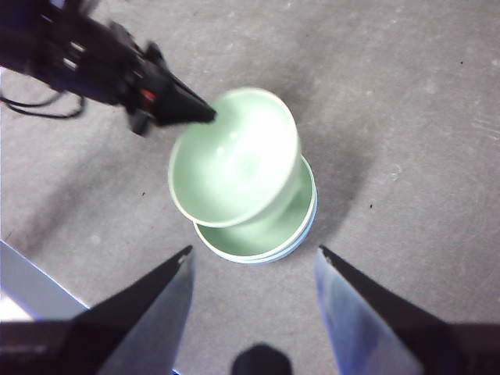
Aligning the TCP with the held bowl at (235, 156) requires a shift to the left.
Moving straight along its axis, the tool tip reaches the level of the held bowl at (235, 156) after twenty-four centimetres.
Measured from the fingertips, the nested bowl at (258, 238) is twenty-five centimetres away.
